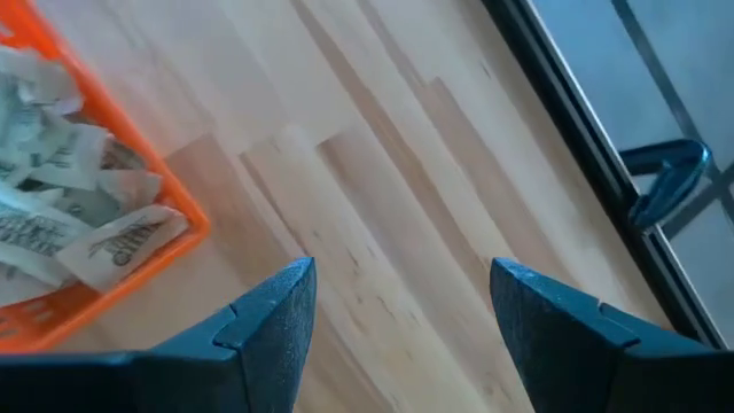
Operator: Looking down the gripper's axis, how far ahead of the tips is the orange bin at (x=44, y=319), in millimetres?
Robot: 76
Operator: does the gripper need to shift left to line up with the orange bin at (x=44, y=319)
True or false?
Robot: true
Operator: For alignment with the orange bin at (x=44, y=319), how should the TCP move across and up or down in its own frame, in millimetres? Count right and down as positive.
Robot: (-197, 76)
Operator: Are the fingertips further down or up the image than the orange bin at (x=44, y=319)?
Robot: up
